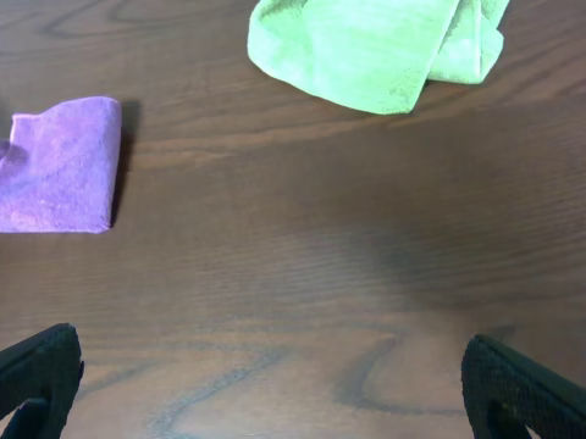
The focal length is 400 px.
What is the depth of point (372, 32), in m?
0.35
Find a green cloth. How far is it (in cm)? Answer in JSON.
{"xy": [359, 50], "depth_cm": 36.0}
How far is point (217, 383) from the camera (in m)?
0.29
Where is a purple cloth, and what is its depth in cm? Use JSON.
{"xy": [33, 187], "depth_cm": 35.7}
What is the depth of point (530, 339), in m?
0.26
